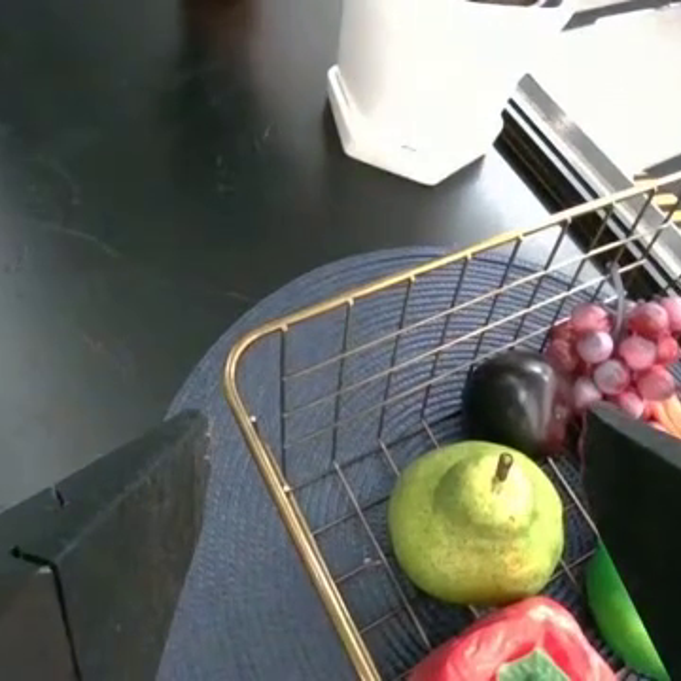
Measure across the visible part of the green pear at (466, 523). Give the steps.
Physical size ≈ 7.6 cm
Edges: (386, 523), (564, 523)
Size in the image = 564 − 386 = 178 px
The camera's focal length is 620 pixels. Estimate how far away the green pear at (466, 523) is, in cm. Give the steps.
Depth = focal length × physical size / size in the image = 620 × 7.6 / 178 = 26.5 cm
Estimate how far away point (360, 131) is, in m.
0.419
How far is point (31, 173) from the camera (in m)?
0.382
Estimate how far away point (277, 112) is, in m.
0.446
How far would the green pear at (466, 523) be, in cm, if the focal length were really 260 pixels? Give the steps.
Depth = focal length × physical size / size in the image = 260 × 7.6 / 178 = 11.1 cm
